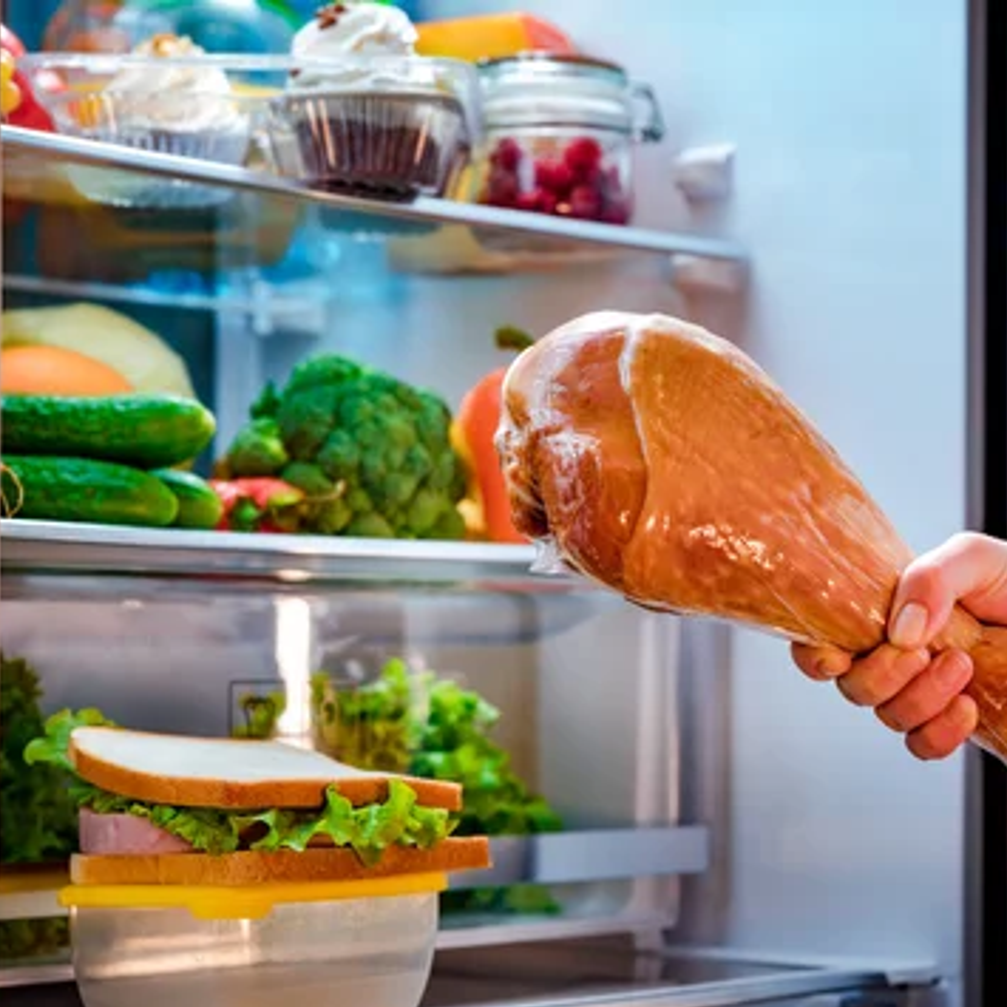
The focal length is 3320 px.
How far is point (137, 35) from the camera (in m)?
1.601
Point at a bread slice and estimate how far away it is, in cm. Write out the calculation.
Location: (273, 866)
Opposite edges: (72, 872), (489, 858)
Span in the image = √((489 - 72)² + (872 - 858)²) = 417 px
Actual span ≈ 16.9 cm
Distance = focal length × actual span / span in the image = 3320 × 16.9 / 417 = 134.6 cm
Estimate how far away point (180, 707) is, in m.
1.568
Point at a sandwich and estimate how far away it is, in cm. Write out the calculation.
Location: (248, 815)
Opposite edges: (32, 758), (486, 843)
Span in the image = √((486 - 32)² + (843 - 758)²) = 462 px
Actual span ≈ 18.9 cm
Distance = focal length × actual span / span in the image = 3320 × 18.9 / 462 = 135.8 cm
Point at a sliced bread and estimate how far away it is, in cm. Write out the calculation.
Location: (231, 772)
Opposite edges: (72, 755), (460, 795)
Span in the image = √((460 - 72)² + (795 - 755)²) = 390 px
Actual span ≈ 16.0 cm
Distance = focal length × actual span / span in the image = 3320 × 16.0 / 390 = 136.2 cm
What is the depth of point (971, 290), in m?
1.581
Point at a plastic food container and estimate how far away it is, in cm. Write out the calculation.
Location: (253, 957)
Opposite edges: (75, 965), (432, 948)
Span in the image = √((432 - 75)² + (965 - 948)²) = 357 px
Actual span ≈ 14.6 cm
Distance = focal length × actual span / span in the image = 3320 × 14.6 / 357 = 135.8 cm
